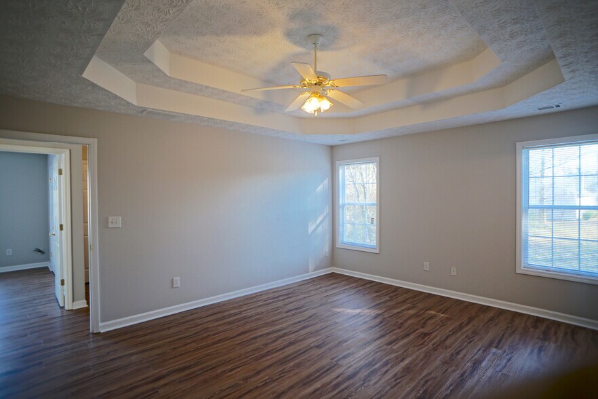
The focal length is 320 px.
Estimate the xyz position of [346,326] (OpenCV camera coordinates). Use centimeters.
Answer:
(52, 141, 351)

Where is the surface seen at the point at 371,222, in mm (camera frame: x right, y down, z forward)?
(1274, 409, 5516)

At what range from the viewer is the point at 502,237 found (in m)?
4.07

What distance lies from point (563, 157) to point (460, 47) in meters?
1.97

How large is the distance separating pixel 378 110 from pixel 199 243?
3.09 m

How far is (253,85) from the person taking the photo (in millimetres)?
3625

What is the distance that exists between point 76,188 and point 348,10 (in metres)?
4.11

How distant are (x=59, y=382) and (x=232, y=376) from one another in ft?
4.44

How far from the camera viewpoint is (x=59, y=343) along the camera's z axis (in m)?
3.16

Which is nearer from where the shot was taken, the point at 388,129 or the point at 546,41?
the point at 546,41

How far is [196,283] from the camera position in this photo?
13.6 feet

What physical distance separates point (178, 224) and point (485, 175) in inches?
159

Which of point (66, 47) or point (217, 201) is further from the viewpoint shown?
point (217, 201)

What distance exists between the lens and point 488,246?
165 inches

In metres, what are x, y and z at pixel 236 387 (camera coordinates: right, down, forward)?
(-0.48, 1.44, 2.42)

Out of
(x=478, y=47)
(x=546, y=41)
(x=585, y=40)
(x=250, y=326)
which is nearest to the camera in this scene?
(x=585, y=40)

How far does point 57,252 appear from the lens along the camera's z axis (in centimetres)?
439

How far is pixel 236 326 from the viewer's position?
11.6 feet

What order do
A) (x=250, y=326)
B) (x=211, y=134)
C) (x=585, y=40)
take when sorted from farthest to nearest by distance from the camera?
(x=211, y=134), (x=250, y=326), (x=585, y=40)

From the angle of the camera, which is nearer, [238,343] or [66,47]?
[66,47]

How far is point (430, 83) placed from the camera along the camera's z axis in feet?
11.8

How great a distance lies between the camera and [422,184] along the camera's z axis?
4828mm

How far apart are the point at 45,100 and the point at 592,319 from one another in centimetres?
603
